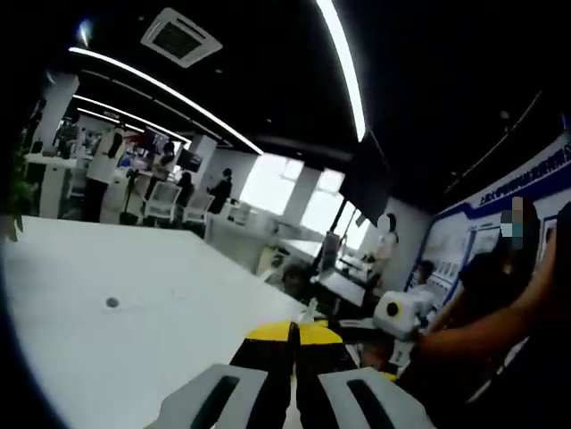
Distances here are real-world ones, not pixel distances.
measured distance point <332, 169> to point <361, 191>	4.01 m
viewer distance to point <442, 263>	2.14 m
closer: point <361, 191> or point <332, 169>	Point <361, 191>
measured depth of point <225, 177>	3.23 m
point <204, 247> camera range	0.95 m
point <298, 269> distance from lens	2.20 m
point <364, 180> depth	0.83 m
